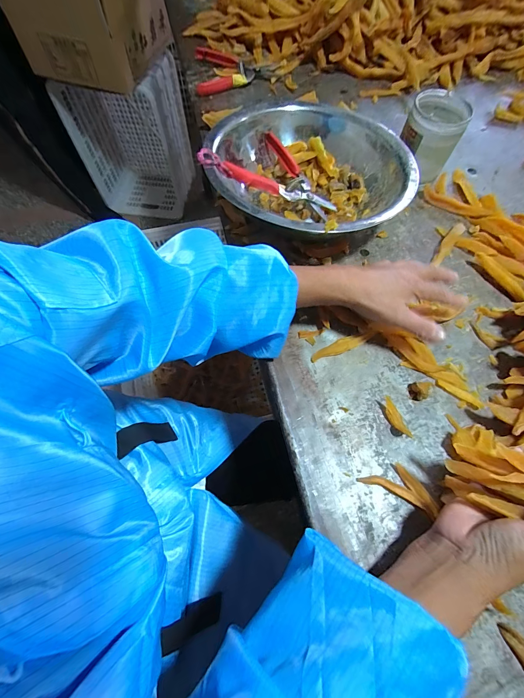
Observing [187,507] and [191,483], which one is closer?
[187,507]

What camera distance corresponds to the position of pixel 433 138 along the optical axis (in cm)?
44.6

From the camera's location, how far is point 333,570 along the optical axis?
24.6 centimetres

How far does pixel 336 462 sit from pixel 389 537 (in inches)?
3.13

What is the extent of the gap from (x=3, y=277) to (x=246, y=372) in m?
0.961

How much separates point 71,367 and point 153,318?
0.077 m

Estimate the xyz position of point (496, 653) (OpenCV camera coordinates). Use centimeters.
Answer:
(19.3, 25.1, 25.5)

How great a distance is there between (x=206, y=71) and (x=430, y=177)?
49.1 cm

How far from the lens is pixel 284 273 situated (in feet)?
0.975

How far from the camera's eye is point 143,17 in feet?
2.969

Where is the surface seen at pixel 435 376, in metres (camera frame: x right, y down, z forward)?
(0.200, 0.032, 0.357)

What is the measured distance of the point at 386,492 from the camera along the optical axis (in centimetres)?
30.5

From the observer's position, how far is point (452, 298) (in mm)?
353

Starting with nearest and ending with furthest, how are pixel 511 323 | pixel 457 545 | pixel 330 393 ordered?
pixel 457 545 < pixel 330 393 < pixel 511 323

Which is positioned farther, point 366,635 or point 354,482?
point 354,482

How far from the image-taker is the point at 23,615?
0.152 metres

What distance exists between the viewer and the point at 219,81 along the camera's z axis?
1.933 feet

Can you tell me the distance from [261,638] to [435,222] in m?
0.543

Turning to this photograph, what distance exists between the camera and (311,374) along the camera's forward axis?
0.354 m

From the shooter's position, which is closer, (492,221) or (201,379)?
(492,221)

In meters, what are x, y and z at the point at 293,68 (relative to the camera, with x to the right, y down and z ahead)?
(0.064, -0.576, 0.635)

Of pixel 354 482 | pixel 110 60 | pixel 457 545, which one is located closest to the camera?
pixel 457 545

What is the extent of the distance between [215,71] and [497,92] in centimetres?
57.1
